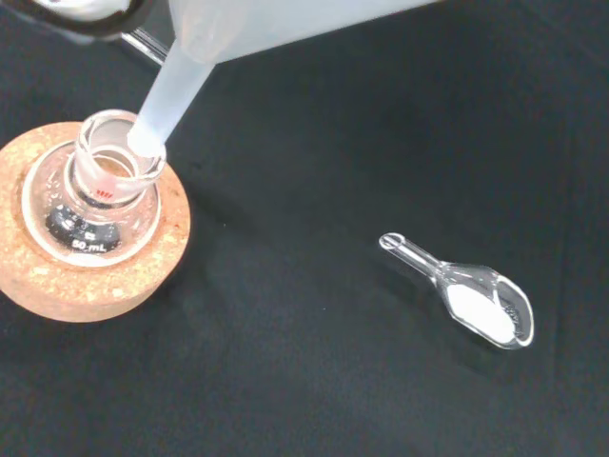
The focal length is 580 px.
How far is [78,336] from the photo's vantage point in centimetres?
23.8

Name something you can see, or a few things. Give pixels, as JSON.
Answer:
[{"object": "cork ring stand", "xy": [57, 285]}, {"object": "white translucent funnel", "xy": [220, 38]}, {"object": "small clear round-bottom flask", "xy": [96, 205]}]

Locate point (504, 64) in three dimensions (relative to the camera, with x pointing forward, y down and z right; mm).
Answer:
(467, -132, 157)

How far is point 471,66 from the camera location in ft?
1.458

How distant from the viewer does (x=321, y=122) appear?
1.141ft

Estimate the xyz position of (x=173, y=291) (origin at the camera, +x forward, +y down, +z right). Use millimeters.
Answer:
(264, 28, -60)

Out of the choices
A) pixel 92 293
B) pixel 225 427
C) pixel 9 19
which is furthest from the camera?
pixel 9 19

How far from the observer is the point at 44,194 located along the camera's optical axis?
0.216 metres

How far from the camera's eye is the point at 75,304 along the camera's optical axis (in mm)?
215

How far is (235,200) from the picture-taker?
298 millimetres

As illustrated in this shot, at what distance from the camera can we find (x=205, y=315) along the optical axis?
266mm

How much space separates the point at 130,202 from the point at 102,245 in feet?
0.073

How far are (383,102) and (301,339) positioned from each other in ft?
0.579

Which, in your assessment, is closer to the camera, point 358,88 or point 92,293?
point 92,293

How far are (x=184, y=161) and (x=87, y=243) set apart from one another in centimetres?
8.8

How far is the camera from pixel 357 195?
339 mm

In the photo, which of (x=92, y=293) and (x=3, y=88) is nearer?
(x=92, y=293)

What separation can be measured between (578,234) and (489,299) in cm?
13.5
